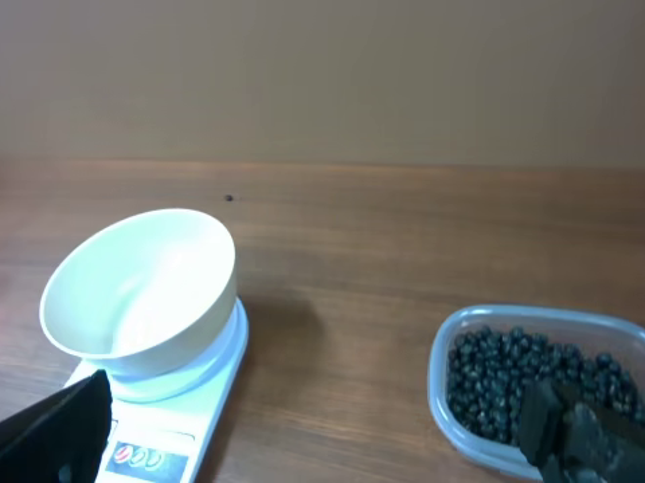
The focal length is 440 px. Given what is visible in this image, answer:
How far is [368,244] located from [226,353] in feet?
0.683

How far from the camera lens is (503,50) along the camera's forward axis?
1.574 feet

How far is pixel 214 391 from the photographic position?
0.374 metres

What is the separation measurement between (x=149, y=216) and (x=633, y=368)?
43.3cm

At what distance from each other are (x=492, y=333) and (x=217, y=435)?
0.243 metres

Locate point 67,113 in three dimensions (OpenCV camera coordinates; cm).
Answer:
(-40.8, -20.5, 69.2)

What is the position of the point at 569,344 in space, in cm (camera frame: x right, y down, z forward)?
(18.9, 7.9, 33.1)

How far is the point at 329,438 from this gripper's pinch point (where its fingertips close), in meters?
0.289

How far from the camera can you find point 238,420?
0.377 m

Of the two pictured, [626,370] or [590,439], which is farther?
[626,370]

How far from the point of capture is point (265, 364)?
413 millimetres

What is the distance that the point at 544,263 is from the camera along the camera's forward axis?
456 millimetres

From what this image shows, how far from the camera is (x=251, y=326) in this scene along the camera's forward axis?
44.7cm

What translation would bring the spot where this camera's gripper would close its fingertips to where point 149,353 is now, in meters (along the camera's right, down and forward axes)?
(-0.128, 0.048, 0.227)

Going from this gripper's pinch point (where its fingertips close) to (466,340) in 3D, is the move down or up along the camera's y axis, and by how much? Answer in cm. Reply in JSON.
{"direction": "down", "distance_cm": 4.1}

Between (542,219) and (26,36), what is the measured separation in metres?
0.732

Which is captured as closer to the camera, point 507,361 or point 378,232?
point 507,361

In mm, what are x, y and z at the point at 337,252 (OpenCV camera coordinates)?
(18, 13, 508)

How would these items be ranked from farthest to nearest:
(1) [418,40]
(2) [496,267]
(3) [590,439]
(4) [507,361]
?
(1) [418,40]
(2) [496,267]
(4) [507,361]
(3) [590,439]

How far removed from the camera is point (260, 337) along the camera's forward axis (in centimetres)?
43.6

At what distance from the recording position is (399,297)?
44.9 cm

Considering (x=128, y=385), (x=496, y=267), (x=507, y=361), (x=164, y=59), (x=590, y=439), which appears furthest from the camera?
(x=164, y=59)

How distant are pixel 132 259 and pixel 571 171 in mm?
539

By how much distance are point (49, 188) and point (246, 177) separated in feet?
1.091

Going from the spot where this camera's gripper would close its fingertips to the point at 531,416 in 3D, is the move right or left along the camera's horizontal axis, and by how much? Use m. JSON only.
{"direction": "right", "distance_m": 0.048}

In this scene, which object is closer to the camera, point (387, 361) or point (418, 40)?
point (387, 361)

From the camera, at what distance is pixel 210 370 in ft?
1.241
